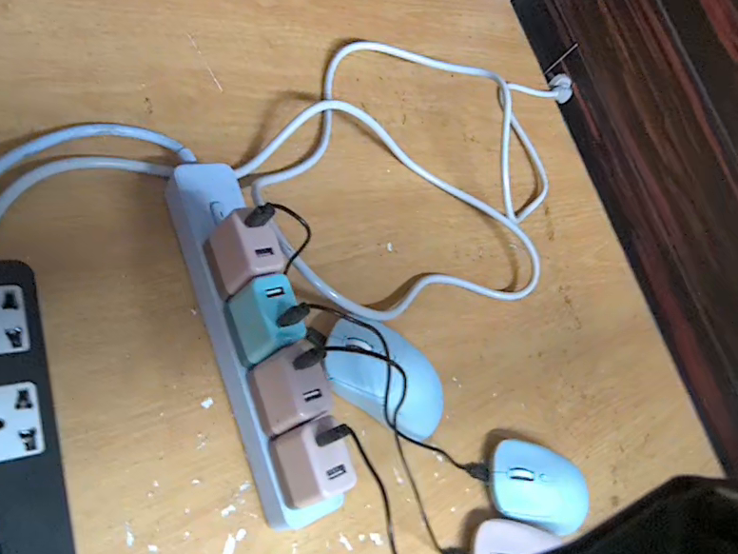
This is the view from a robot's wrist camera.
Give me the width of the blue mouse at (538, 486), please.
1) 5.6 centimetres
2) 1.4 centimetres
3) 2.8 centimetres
1) 5.6 centimetres
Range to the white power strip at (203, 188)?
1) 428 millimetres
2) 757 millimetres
1) 428 millimetres
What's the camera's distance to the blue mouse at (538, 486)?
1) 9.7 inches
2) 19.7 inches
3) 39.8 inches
2) 19.7 inches
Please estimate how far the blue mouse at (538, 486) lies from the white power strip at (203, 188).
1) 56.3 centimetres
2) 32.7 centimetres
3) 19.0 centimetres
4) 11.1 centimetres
2) 32.7 centimetres
